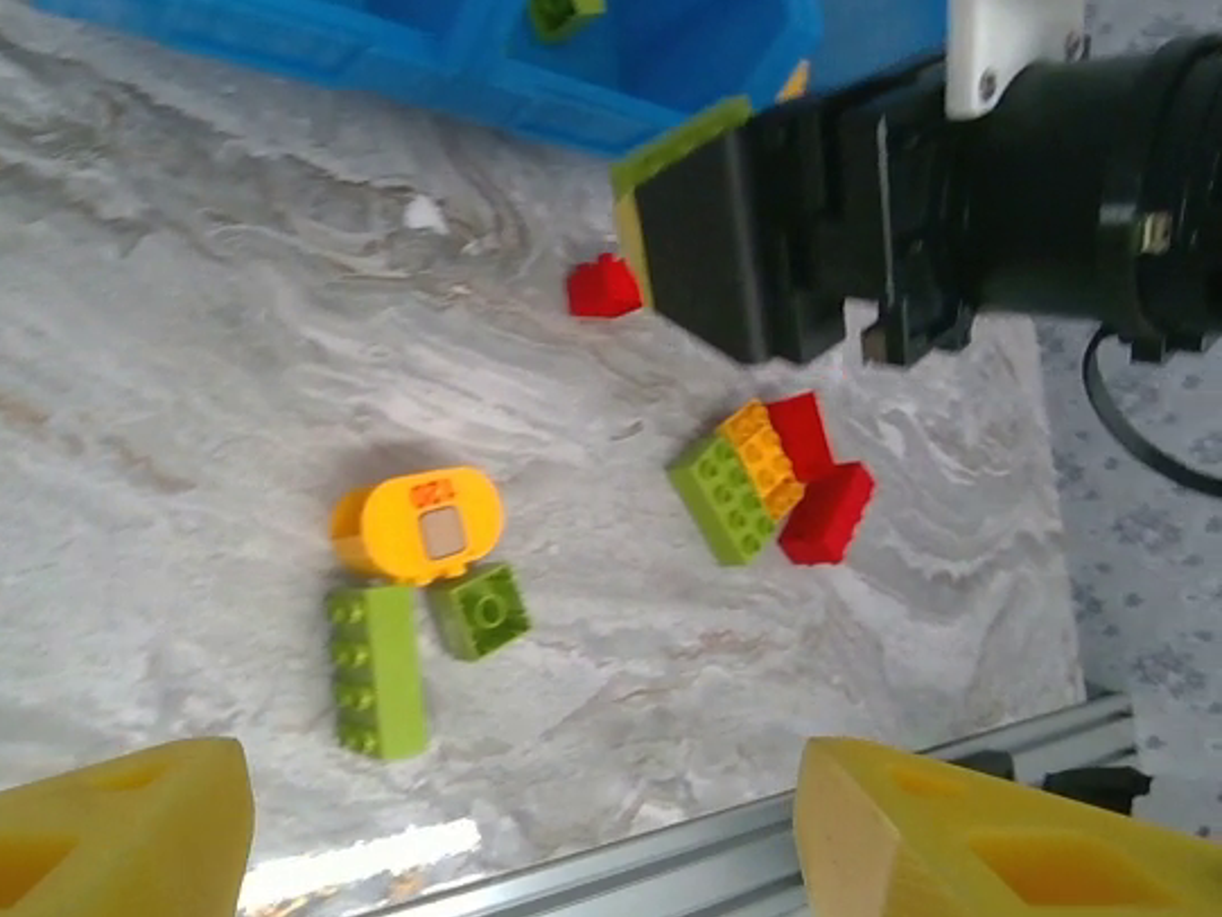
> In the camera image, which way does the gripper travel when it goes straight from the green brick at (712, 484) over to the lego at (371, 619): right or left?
left
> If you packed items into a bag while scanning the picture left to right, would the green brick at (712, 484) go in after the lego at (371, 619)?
yes
